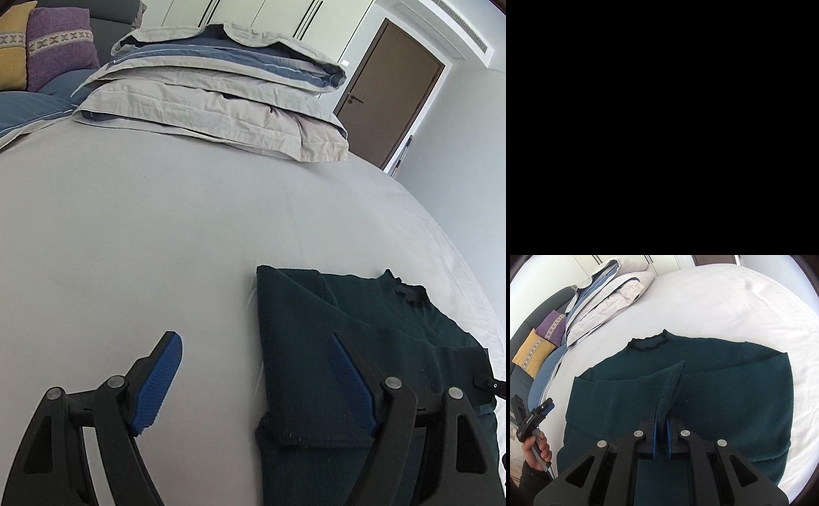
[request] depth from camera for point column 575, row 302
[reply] 65.5 cm
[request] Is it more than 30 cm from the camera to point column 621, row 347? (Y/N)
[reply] Y
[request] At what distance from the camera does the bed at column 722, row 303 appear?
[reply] 28.9 cm
